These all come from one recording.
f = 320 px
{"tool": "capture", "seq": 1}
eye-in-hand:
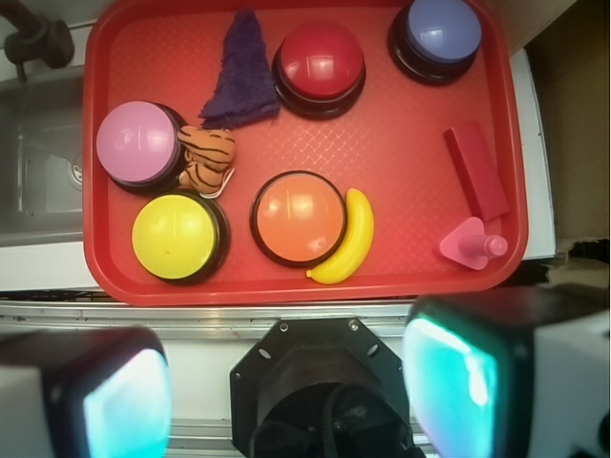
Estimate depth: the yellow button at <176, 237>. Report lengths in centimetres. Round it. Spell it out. Twenty-five centimetres
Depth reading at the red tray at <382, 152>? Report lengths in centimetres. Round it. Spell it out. Twenty-nine centimetres
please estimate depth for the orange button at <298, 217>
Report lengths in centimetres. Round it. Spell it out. Twenty-six centimetres
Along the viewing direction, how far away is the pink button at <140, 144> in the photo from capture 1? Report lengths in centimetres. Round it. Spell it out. Twenty-six centimetres
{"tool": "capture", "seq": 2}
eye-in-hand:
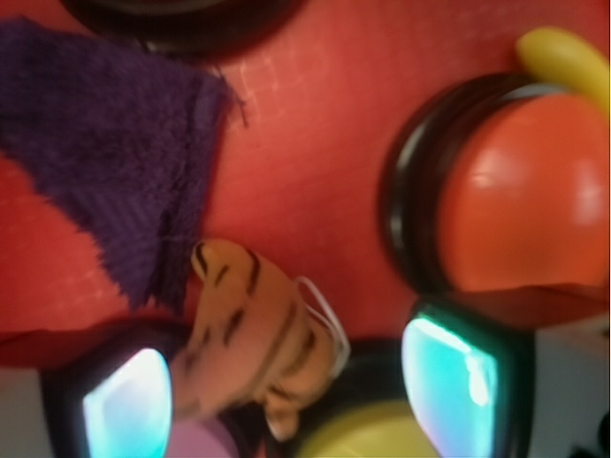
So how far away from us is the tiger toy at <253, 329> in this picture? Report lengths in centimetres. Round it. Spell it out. Eight centimetres
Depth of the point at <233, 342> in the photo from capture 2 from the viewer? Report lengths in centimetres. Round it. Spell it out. Eight centimetres
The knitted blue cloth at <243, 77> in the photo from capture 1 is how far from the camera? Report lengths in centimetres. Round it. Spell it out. Twenty-eight centimetres
